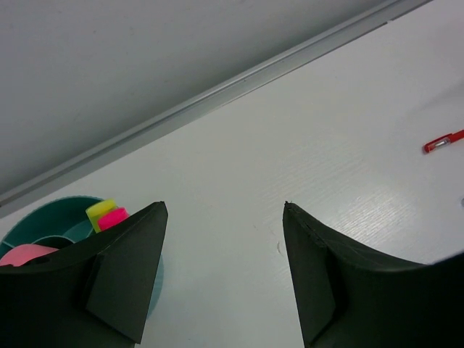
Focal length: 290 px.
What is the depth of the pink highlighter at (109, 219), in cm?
24.2
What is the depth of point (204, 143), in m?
0.408
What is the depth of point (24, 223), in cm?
27.8
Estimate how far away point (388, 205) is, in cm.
36.2
